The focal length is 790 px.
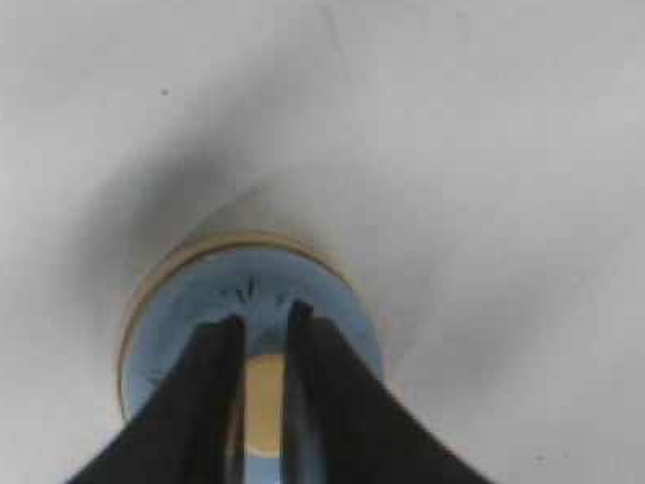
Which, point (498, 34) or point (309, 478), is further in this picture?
point (498, 34)

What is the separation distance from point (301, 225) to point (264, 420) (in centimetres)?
5.6

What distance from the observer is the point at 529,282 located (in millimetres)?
207

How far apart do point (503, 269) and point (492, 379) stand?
0.092ft

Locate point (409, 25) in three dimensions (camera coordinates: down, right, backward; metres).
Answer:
(-0.053, 0.021, -0.194)

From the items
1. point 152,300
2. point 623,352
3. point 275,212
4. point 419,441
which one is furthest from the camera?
point 623,352

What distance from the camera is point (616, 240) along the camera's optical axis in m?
0.211

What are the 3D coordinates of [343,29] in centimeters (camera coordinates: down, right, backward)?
(-5.1, 0.5, -19.0)

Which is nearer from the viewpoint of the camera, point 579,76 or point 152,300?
point 152,300

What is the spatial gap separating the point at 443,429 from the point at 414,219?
0.176 feet

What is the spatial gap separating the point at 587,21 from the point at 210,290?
0.118 meters

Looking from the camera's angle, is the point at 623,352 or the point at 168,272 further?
the point at 623,352

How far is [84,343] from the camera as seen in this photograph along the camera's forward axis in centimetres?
18.6

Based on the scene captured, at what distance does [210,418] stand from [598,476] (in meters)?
0.157

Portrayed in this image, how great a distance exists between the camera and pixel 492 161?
0.202m

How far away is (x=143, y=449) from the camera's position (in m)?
0.082

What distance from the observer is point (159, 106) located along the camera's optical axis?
0.600ft

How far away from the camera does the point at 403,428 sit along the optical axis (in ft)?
0.291

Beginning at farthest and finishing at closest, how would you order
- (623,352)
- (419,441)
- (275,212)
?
(623,352) > (275,212) > (419,441)

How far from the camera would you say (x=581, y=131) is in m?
0.206

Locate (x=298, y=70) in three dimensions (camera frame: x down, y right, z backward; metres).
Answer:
(-0.041, -0.006, -0.189)

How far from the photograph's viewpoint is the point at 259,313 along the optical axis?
0.159 metres

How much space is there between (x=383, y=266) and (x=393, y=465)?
121 millimetres
